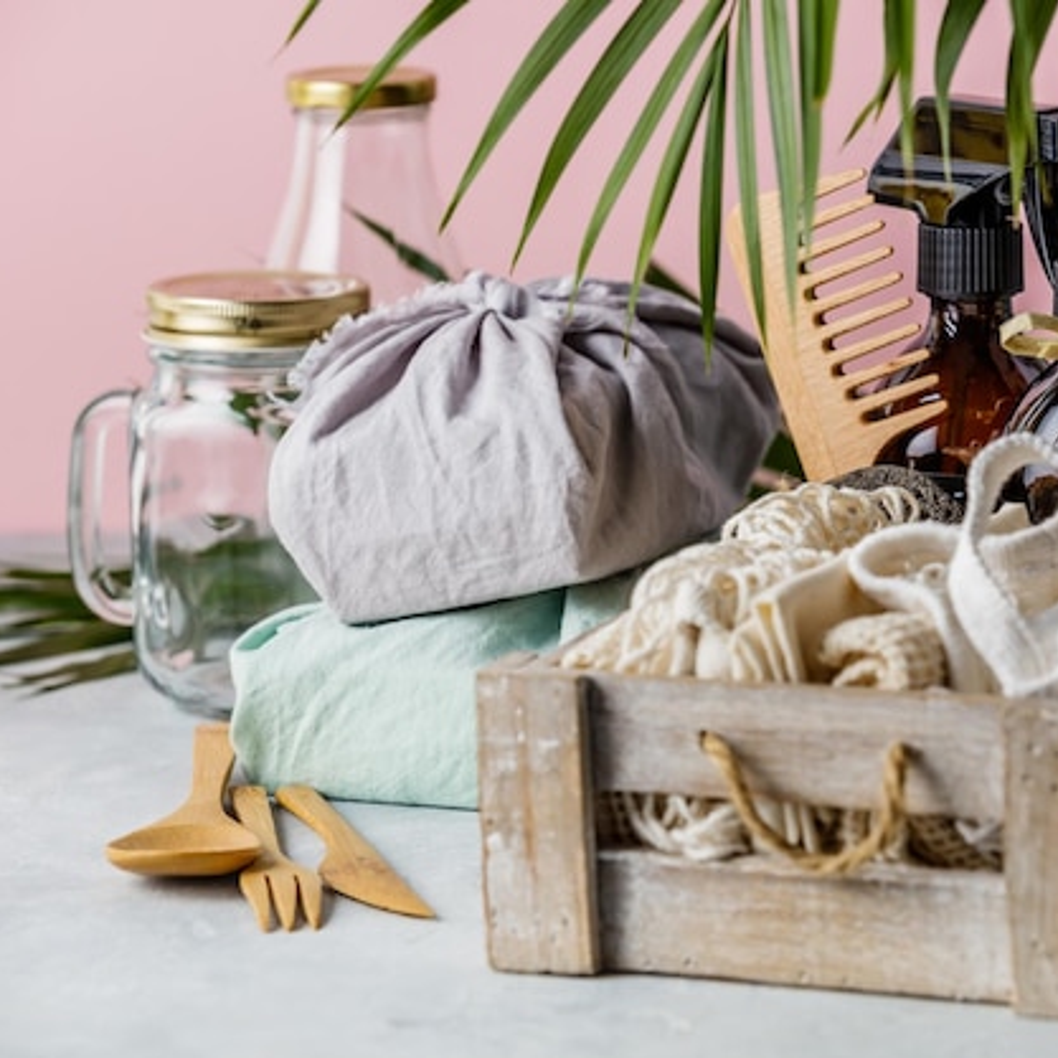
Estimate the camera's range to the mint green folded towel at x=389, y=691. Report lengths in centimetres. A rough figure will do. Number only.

132

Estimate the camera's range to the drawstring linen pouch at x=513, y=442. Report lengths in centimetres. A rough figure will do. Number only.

130

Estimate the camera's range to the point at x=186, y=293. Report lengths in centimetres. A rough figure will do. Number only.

139

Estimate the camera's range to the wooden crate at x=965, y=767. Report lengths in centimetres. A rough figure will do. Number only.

113

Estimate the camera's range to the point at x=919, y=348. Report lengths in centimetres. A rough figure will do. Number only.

136

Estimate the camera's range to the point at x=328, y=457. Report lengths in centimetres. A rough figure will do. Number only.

131

